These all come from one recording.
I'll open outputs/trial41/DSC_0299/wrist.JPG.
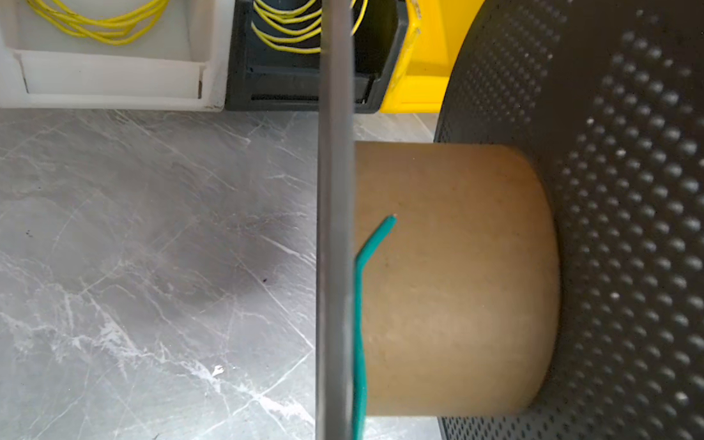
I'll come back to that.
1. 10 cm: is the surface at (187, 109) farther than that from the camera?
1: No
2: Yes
2
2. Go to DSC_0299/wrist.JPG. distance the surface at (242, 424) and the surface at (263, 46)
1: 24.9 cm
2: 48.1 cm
1
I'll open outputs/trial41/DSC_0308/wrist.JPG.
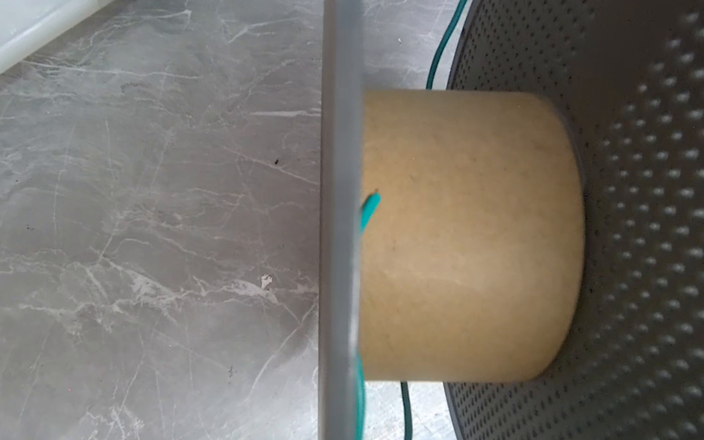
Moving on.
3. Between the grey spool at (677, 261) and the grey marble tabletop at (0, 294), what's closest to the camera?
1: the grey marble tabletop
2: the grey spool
2
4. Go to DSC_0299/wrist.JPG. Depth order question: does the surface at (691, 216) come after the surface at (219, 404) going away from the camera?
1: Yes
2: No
2
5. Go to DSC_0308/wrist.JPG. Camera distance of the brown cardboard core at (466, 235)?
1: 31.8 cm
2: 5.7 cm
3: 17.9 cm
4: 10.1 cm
4
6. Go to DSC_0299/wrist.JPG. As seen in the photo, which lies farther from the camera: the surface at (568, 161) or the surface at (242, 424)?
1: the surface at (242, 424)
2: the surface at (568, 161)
1
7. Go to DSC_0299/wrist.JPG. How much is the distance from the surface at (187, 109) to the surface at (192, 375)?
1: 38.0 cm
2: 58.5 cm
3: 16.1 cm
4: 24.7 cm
3
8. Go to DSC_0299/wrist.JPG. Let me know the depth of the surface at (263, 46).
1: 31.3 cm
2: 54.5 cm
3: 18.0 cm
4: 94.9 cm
1
